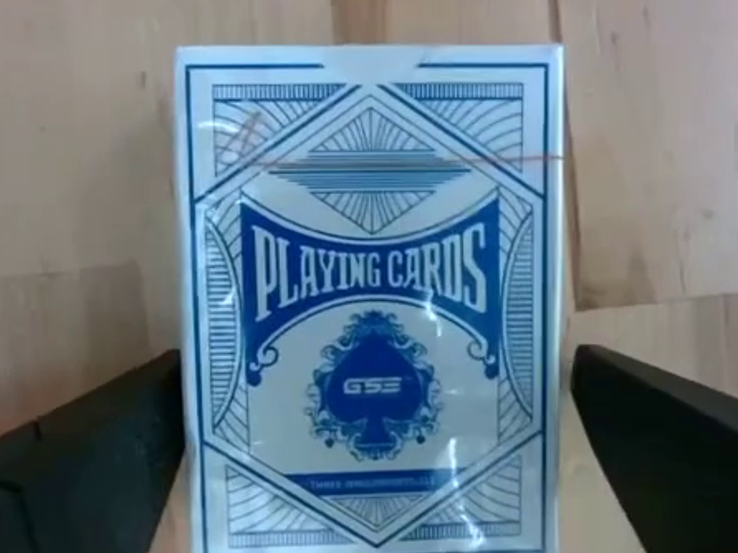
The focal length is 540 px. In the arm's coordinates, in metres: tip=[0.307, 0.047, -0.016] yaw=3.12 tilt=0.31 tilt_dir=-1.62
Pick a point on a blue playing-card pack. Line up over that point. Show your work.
Blue playing-card pack: pixel (373, 307)
Spot straight below the gripper: (397, 378)
Gap right in the image ≈ -0.006 m
Gap up in the image ≈ 0.016 m
Image right, in the arm's axes = (cos(yaw), sin(yaw)) = (cos(3.12), sin(3.12)) = (-1.000, 0.022)
Image up, in the arm's axes = (-sin(yaw), cos(yaw)) = (-0.022, -1.000)
Move = gap right × image right + gap up × image up = -0.006 × (-1.000, 0.022) + 0.016 × (-0.022, -1.000) = (0.006, -0.016) m
New position = tip + move = (0.307, 0.047) + (0.006, -0.016) = (0.313, 0.031) m
Length of the move = √(0.006² + (-0.016)²) = 0.017 m
Lined up already (within 0.02 m)? 0.017 < 0.02, so yes
